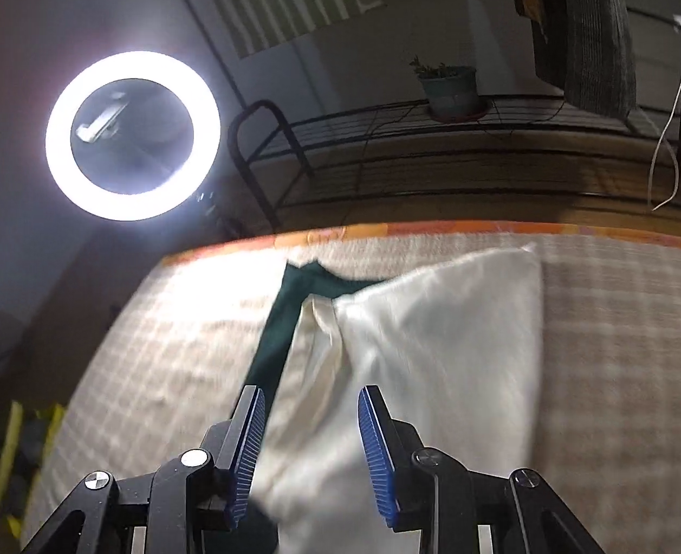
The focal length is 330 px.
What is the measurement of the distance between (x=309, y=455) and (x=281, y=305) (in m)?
0.160

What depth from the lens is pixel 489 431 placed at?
0.188 meters

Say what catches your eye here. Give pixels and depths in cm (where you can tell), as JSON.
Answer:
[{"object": "black metal rack", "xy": [479, 152], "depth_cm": 94.0}, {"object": "lit ring light", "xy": [133, 135]}, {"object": "potted plant", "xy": [447, 90], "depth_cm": 65.9}]

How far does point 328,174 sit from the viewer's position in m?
1.127

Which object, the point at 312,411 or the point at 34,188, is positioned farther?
the point at 34,188

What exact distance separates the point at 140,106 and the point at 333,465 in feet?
1.487

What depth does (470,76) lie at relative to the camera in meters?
0.643

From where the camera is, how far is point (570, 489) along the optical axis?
0.139 metres

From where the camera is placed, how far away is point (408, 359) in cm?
24.8

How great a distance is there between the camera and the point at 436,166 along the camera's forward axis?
0.959 metres

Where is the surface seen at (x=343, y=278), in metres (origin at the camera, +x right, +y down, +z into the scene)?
(0.003, 0.001, 0.333)

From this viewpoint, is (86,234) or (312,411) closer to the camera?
(312,411)

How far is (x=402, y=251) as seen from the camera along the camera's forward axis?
1.107 ft

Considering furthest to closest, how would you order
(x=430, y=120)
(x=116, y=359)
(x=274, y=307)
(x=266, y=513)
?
(x=430, y=120)
(x=116, y=359)
(x=274, y=307)
(x=266, y=513)

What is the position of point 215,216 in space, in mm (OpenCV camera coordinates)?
(-196, -99, 500)

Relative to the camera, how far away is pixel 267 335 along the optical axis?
314 mm

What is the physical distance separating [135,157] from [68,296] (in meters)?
1.562

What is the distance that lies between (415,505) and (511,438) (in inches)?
6.45
